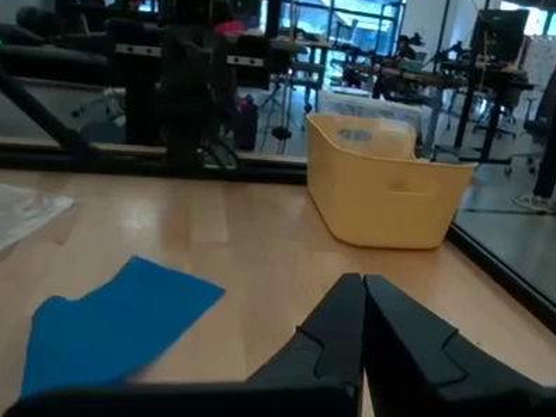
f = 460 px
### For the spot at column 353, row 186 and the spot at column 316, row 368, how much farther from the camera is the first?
18.1 inches

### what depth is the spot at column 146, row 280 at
17.4 inches

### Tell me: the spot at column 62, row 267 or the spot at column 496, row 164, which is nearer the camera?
the spot at column 62, row 267

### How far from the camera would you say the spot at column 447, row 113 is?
172.8 inches

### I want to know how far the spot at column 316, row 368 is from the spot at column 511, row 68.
178.1 inches

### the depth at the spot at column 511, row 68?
152.4 inches

